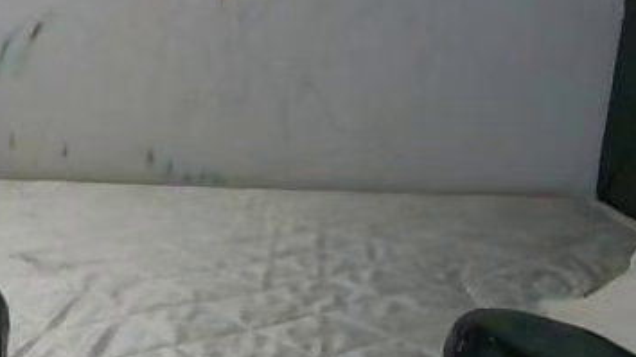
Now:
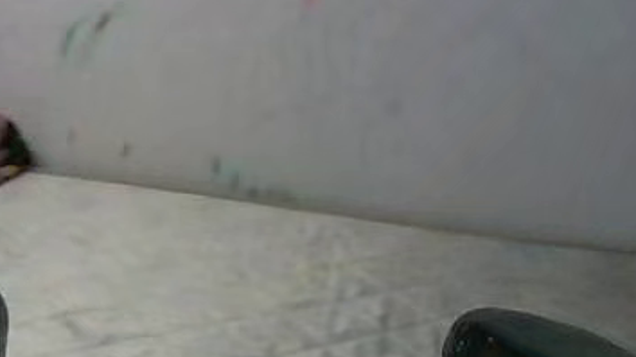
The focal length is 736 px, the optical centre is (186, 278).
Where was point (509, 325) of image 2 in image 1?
on the gripper
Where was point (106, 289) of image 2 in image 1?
[60, 239]
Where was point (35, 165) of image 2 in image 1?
out of view
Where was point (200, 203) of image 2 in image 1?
[139, 188]
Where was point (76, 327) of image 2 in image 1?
[35, 261]
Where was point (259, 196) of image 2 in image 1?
[194, 181]
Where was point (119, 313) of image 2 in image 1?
[75, 251]
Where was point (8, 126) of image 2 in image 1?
out of view
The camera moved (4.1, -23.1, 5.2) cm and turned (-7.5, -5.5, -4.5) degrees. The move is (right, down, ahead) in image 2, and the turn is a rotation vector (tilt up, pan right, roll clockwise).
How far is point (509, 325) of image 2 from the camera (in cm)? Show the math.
Same point in image 1: it moves with the camera, so can't triangulate
Estimated depth ≈ 9.2 cm
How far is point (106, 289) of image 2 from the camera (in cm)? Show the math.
Same point in image 1: (60, 239)
Lens distortion: small
Without the rotation = (60, 239) rotated by (7.5, 5.5, 4.5) degrees = (138, 135)
Parallax in y = 135 - 289 = -154 px
Pixels from centre = 135 - 278 = -143 px
Depth = (focal length × move down - pixels from centre × move ahead) / parallax = (736 × (-23.1) - (-143) × 5.2) / (-154) = (-17001.6 - (-743.6)) / (-154) = -16258 / (-154) = 105.6 cm
